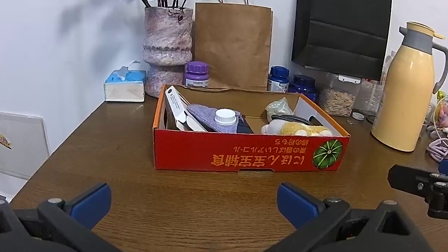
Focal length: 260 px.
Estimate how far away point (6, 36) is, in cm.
74.3
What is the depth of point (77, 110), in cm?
84.4
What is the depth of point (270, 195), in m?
0.35
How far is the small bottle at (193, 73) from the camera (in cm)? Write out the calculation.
True size ≈ 5.8 cm
Endpoints: (184, 73), (208, 74)
Size in the image = √((208 − 184)² + (74 − 73)²) = 24 px
Depth = focal length × true size / size in the image = 260 × 5.8 / 24 = 62.8 cm
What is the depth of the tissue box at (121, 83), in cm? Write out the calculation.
True size ≈ 10.1 cm
Endpoints: (104, 83), (144, 84)
Size in the image = √((144 − 104)² + (84 − 83)²) = 40 px
Depth = focal length × true size / size in the image = 260 × 10.1 / 40 = 65.7 cm
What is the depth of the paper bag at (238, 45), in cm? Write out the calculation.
True size ≈ 20.2 cm
Endpoints: (194, 43), (270, 47)
Size in the image = √((270 − 194)² + (47 − 43)²) = 76 px
Depth = focal length × true size / size in the image = 260 × 20.2 / 76 = 69.1 cm
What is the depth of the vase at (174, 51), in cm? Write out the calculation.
True size ≈ 12.2 cm
Endpoints: (143, 51), (191, 52)
Size in the image = √((191 − 143)² + (52 − 51)²) = 48 px
Depth = focal length × true size / size in the image = 260 × 12.2 / 48 = 66.1 cm
